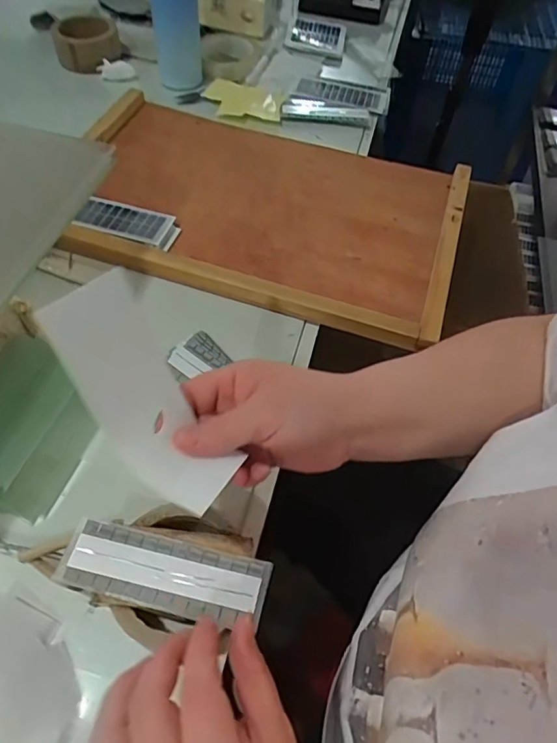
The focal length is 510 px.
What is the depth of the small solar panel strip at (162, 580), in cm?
33.7
